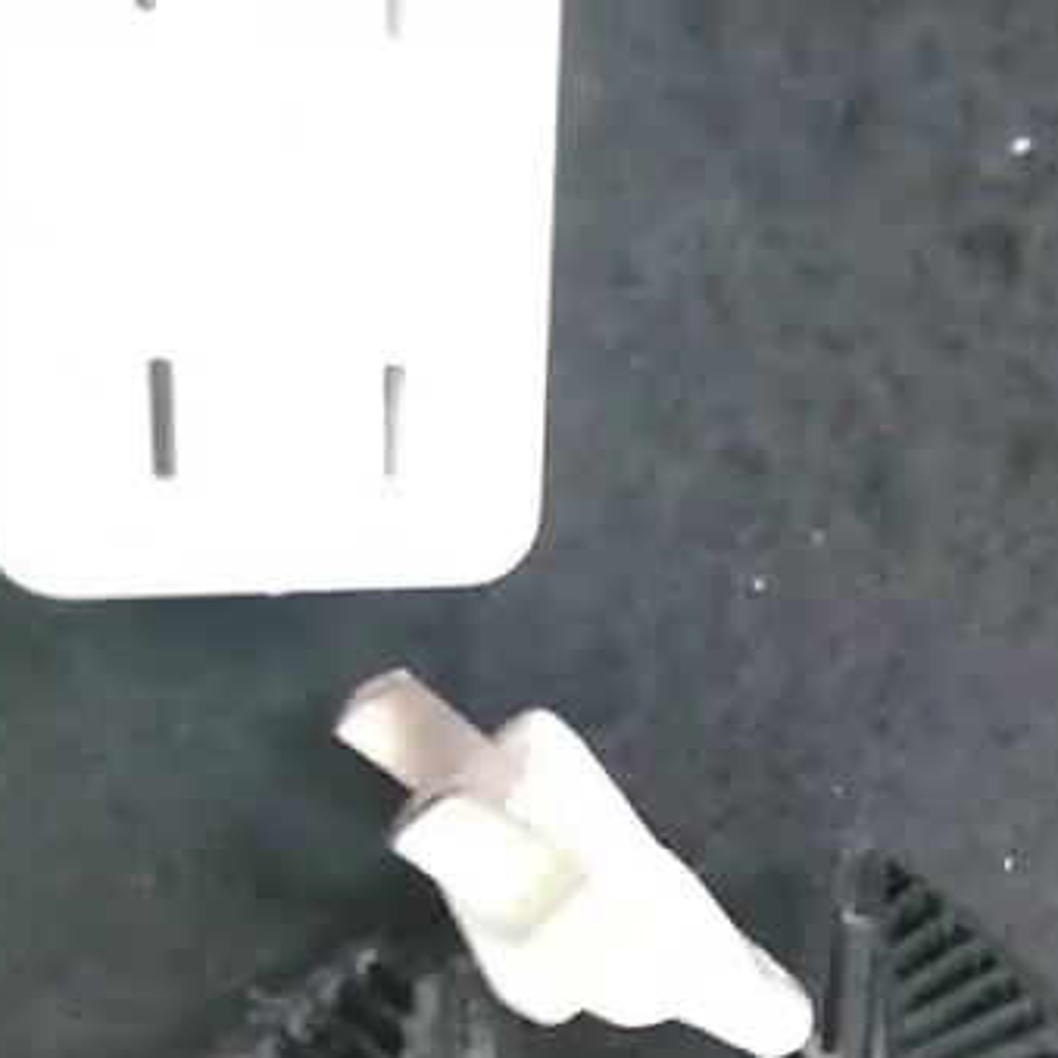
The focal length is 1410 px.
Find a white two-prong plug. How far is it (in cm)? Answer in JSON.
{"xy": [582, 919], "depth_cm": 10.5}
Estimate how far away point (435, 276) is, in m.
0.078
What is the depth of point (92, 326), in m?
0.071
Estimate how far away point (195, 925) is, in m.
0.107
